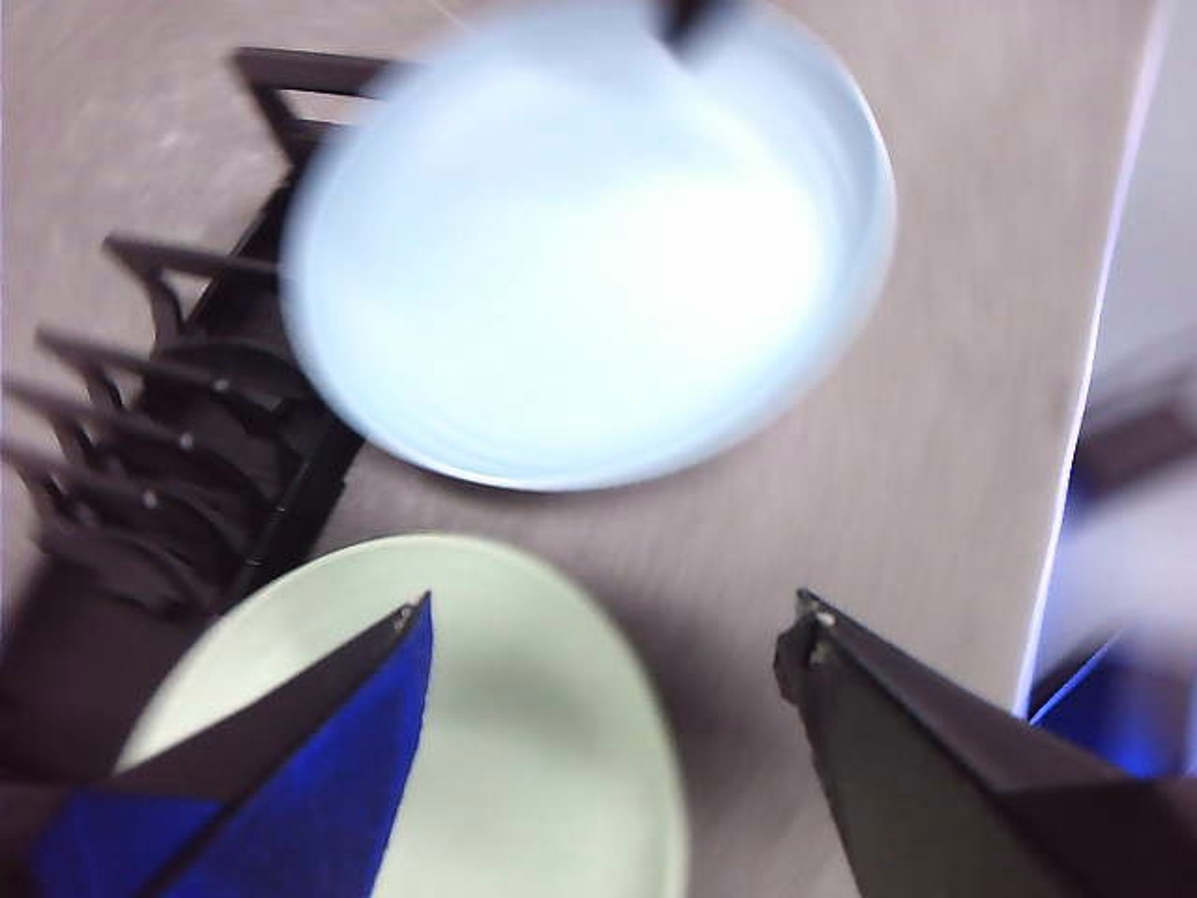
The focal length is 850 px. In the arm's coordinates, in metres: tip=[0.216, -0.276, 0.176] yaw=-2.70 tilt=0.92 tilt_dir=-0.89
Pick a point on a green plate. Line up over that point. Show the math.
Green plate: pixel (504, 749)
Spot straight below the gripper: (771, 785)
Error right in the image ~ -0.091 m
Error up in the image ~ 0.015 m
Image right, in the arm's axes = (cos(yaw), sin(yaw)) = (cos(-2.70), sin(-2.70)) = (-0.904, -0.427)
Image up, in the arm's axes = (-sin(yaw), cos(yaw)) = (0.427, -0.904)
Move = error right * image right + error up * image up = -0.091 * (-0.904, -0.427) + 0.015 * (0.427, -0.904) = (0.089, 0.025) m
Target = tip + move = (0.216, -0.276) + (0.089, 0.025) = (0.305, -0.251) m
Distance to move = sqrt(0.089**2 + 0.025**2) = 0.092 m
Lined up before moving (within 0.02 m)? 0.092 >= 0.02, so no
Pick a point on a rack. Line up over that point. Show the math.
Rack: pixel (167, 431)
Spot straight below the gripper: (771, 785)
Error right in the image ~ -0.190 m
Error up in the image ~ 0.116 m
Image right, in the arm's axes = (cos(yaw), sin(yaw)) = (cos(-2.70), sin(-2.70)) = (-0.904, -0.427)
Image up, in the arm's axes = (-sin(yaw), cos(yaw)) = (0.427, -0.904)
Move = error right * image right + error up * image up = -0.190 * (-0.904, -0.427) + 0.116 * (0.427, -0.904) = (0.221, -0.024) m
Target = tip + move = (0.216, -0.276) + (0.221, -0.024) = (0.437, -0.300) m
Distance to move = sqrt(0.221**2 + (-0.024)**2) = 0.222 m
Lined up before moving (within 0.02 m)? 0.222 >= 0.02, so no
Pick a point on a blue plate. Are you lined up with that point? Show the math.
Blue plate: pixel (590, 244)
Spot straight below the gripper: (771, 785)
Error right in the image ~ -0.046 m
Error up in the image ~ 0.201 m
Image right, in the arm's axes = (cos(yaw), sin(yaw)) = (cos(-2.70), sin(-2.70)) = (-0.904, -0.427)
Image up, in the arm's axes = (-sin(yaw), cos(yaw)) = (0.427, -0.904)
Move = error right * image right + error up * image up = -0.046 * (-0.904, -0.427) + 0.201 * (0.427, -0.904) = (0.127, -0.162) m
Target = tip + move = (0.216, -0.276) + (0.127, -0.162) = (0.343, -0.438) m
Distance to move = sqrt(0.127**2 + (-0.162)**2) = 0.206 m
Lined up (within 0.02 m)? 0.206 >= 0.02, so no
